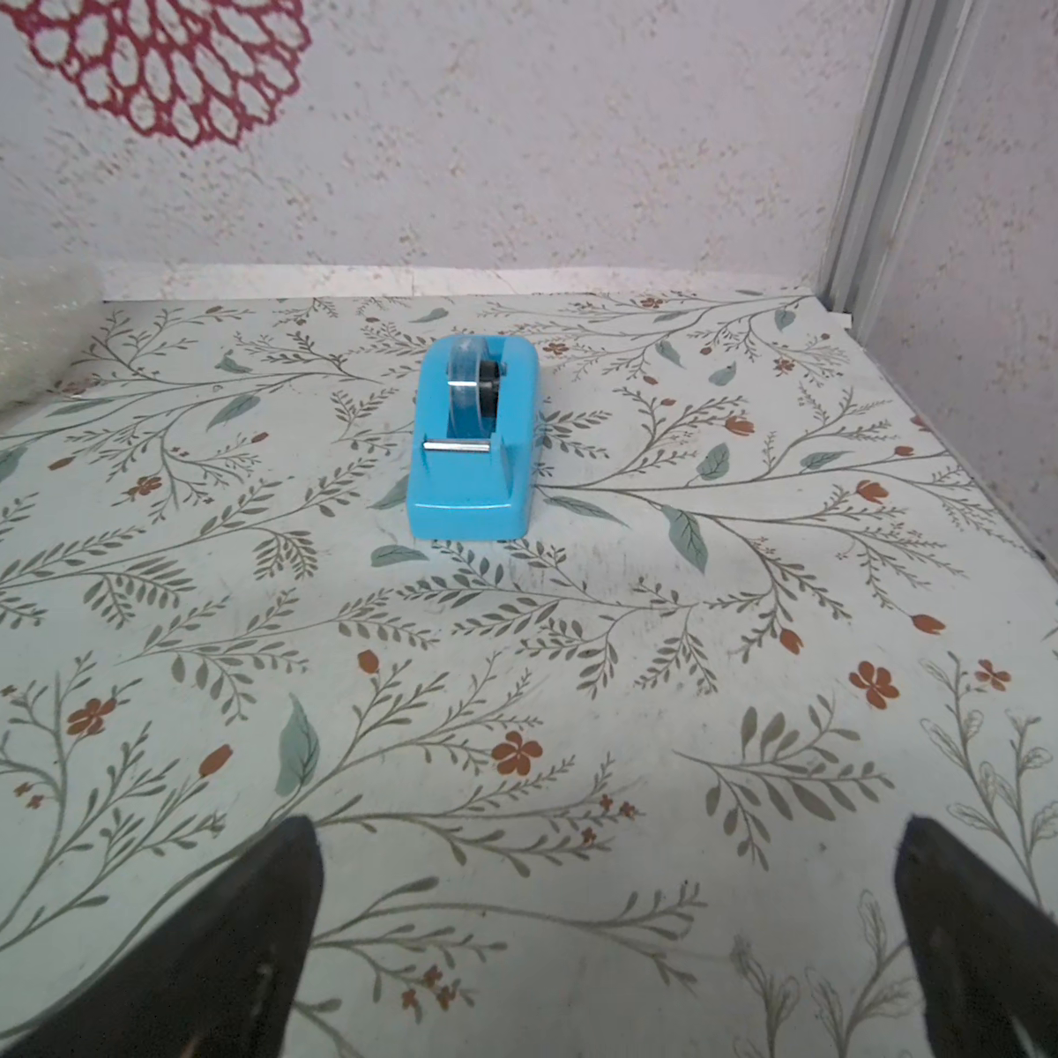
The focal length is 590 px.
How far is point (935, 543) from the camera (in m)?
0.263
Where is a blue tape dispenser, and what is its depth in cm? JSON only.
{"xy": [467, 376], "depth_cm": 25.8}
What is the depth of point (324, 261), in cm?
43.5
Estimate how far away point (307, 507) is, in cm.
26.4
